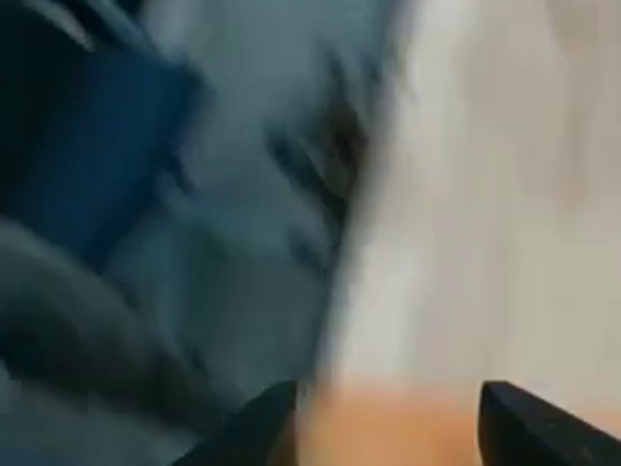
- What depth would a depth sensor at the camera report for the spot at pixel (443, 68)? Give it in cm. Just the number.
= 38.8
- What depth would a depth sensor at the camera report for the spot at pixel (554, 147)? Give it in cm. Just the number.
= 31.9
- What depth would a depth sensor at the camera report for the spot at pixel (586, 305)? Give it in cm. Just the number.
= 27.6
